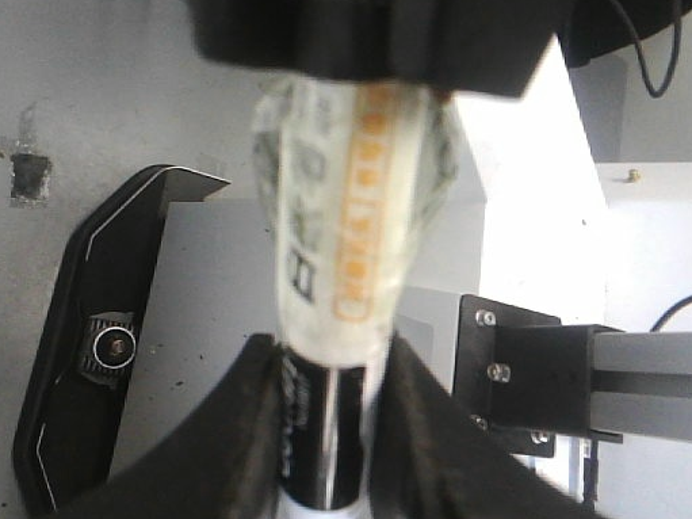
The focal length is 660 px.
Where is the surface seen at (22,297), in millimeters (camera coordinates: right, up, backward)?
(-444, -52, -911)

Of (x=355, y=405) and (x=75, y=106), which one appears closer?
(x=355, y=405)

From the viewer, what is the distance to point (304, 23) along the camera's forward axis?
7.4cm

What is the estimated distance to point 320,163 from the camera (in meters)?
0.084

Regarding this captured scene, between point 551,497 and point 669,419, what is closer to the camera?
point 551,497

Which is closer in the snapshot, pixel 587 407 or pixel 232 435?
pixel 232 435

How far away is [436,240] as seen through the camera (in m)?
0.512

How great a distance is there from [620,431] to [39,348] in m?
0.829

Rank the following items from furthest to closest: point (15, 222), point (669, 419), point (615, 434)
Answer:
point (15, 222) → point (615, 434) → point (669, 419)

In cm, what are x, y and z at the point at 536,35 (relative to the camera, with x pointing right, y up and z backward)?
(1.8, 2.2, -6.4)

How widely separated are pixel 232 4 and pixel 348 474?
0.074m

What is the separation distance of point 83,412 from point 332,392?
2.731ft

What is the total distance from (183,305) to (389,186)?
0.711 m

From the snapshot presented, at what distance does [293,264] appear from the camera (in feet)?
0.312

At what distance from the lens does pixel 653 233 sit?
0.519 metres

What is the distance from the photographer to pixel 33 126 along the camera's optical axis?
94.2 centimetres

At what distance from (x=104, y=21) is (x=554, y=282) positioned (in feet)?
2.717

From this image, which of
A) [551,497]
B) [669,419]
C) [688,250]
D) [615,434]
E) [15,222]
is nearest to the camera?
[551,497]

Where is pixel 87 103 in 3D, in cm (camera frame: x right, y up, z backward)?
(-38.8, 23.4, -98.4)

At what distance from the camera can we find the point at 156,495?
69mm

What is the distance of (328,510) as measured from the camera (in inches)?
4.41

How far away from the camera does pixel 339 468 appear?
0.354 ft

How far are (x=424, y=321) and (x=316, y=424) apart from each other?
0.274 m
